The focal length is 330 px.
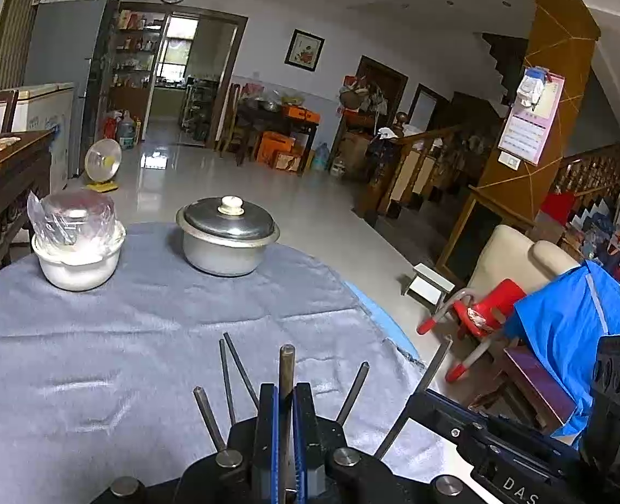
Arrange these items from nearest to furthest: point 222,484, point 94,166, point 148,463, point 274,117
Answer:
1. point 222,484
2. point 148,463
3. point 94,166
4. point 274,117

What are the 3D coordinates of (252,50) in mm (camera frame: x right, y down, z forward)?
(-720, -2894, 4058)

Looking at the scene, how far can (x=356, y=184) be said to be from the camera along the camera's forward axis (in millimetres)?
4989

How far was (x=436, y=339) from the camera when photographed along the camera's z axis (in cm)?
188.7

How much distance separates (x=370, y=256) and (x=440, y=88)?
4.572m

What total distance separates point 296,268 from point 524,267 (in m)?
1.526

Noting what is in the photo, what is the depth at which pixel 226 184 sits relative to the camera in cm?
322.4

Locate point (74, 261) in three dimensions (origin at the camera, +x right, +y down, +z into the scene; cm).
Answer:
(-37.5, 0.1, 43.9)

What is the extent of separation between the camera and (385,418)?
1.541 feet

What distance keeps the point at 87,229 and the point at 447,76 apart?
649.9 cm

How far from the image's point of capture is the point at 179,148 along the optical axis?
419.8cm

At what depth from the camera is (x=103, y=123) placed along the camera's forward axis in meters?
3.195

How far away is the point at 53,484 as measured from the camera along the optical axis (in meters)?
0.210

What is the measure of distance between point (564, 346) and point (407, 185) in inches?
103.15

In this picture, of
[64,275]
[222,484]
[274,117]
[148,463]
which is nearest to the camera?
[222,484]

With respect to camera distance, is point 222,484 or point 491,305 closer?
point 222,484

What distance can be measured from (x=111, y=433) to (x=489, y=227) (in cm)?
250.6

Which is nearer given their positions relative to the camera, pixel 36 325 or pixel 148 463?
pixel 148 463

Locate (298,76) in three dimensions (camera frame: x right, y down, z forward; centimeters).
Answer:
(-11.1, -264.1, 450.0)

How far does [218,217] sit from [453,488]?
0.641 meters

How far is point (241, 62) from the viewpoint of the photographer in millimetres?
4098

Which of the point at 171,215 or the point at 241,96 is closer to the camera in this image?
the point at 171,215

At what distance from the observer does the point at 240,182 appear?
135.41 inches
